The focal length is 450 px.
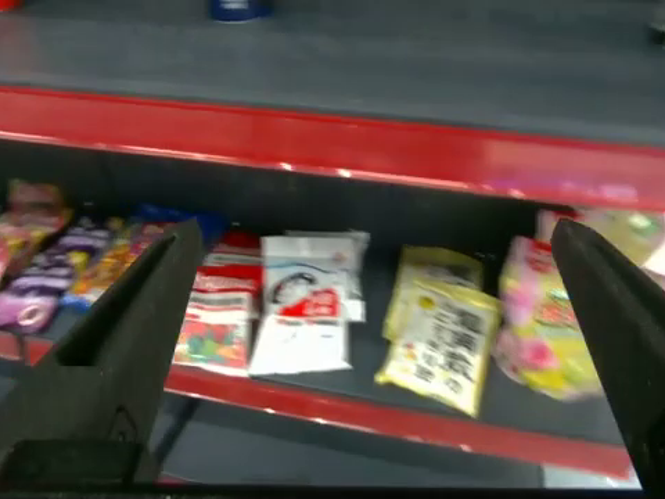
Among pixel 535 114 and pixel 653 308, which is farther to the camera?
pixel 535 114

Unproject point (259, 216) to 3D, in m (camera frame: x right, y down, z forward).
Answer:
(-0.127, -0.057, 0.812)

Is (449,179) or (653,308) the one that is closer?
(653,308)

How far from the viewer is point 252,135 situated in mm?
306

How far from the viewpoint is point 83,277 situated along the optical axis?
720mm

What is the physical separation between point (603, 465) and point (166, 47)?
68.8cm

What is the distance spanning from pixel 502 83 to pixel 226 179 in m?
0.531

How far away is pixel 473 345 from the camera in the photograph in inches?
24.88

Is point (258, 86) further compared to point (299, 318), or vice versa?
point (299, 318)

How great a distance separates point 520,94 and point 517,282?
11.28 inches

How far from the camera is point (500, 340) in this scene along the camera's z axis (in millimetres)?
617

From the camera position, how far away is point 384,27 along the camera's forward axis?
422mm

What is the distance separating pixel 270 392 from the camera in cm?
62.7

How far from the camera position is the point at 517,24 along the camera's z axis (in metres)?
0.422

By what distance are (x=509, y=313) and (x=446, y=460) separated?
19.89 inches

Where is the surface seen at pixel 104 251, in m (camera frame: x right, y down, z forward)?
(-0.375, 0.004, 0.760)

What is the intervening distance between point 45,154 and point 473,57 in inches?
30.75

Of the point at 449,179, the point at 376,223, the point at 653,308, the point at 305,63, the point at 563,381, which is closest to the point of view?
the point at 653,308

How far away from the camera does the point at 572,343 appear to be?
54.7 centimetres

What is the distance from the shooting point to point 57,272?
760 millimetres

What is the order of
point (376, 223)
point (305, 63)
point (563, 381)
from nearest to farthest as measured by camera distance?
point (305, 63), point (563, 381), point (376, 223)

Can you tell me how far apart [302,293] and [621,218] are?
0.431m

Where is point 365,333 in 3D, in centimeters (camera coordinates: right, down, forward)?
(4.8, 12.3, 66.7)
